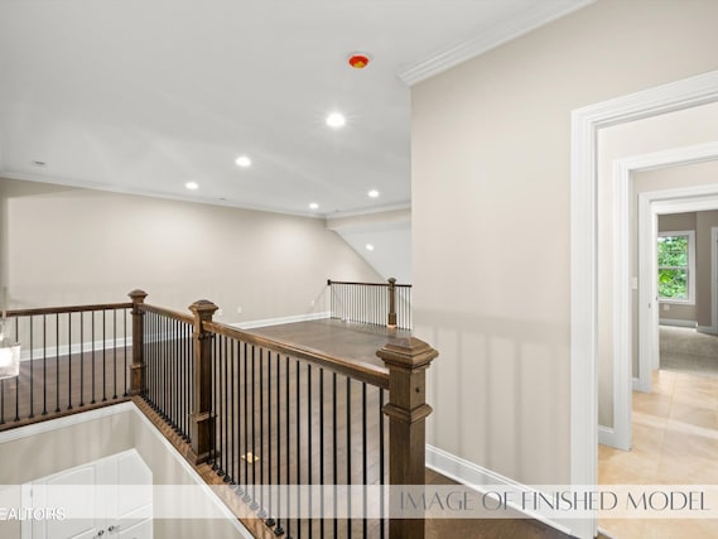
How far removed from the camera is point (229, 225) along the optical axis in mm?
6632

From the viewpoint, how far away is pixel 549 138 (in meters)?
1.81

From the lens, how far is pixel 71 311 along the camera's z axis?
3.25 metres

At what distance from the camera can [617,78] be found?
5.29 feet

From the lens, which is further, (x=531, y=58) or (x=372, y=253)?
(x=372, y=253)

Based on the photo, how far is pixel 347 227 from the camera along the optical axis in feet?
26.0

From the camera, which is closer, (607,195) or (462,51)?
(462,51)

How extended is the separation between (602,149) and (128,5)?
3324mm

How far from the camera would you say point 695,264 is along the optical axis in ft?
24.7

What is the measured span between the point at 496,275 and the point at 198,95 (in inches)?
96.8

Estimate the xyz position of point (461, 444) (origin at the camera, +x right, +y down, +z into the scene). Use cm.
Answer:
(62, 106, 213)

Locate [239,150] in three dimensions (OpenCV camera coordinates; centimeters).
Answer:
(-131, -129, 382)

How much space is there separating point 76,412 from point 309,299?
16.6 ft

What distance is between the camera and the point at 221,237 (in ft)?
21.4

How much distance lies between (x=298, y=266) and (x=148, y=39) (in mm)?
5940

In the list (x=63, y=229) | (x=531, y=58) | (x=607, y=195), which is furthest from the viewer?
(x=63, y=229)

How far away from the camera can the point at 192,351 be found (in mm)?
2568

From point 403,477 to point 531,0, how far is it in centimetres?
218

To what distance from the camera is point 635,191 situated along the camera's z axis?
380 cm

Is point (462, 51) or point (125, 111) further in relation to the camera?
point (125, 111)

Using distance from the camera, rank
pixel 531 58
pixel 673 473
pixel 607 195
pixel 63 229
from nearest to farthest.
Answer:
pixel 531 58, pixel 673 473, pixel 607 195, pixel 63 229

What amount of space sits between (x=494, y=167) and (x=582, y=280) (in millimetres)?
774

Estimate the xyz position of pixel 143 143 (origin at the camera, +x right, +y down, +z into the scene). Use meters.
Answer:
(-2.19, -1.28, 3.53)
